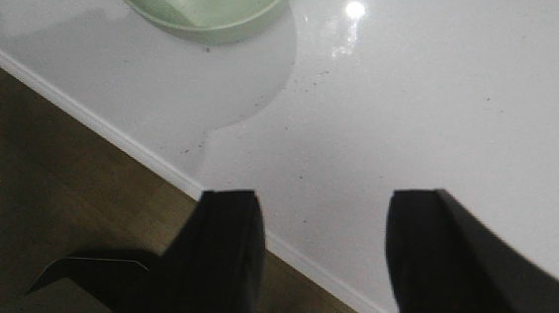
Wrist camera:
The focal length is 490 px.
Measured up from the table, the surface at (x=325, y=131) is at 0 millimeters.
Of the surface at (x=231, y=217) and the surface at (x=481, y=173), the surface at (x=481, y=173) is lower.
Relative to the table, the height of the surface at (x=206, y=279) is 240 millimeters.
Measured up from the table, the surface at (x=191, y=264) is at 237 millimeters.
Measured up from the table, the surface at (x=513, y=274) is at 245 millimeters.
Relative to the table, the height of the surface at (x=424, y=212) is 227 millimeters.
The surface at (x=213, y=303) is 244 millimeters above the table.
